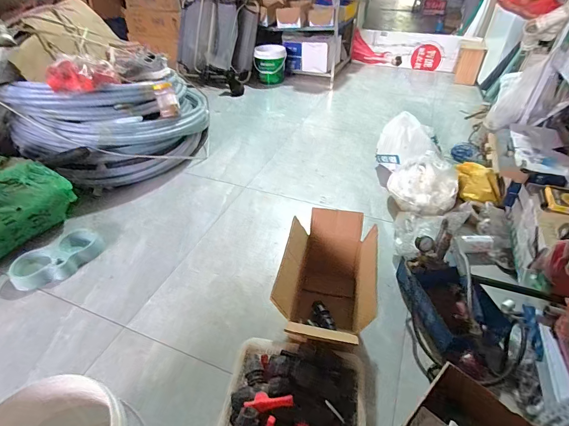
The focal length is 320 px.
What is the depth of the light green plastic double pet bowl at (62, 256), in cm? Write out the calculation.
Edge pixels: (10, 283), (103, 240)
Real size ≈ 37.2 cm
Size in pixels = √((103 − 10)² + (283 − 240)²) = 102 px
Depth = focal length × real size / size in pixels = 320 × 37.2 / 102 = 116.7 cm
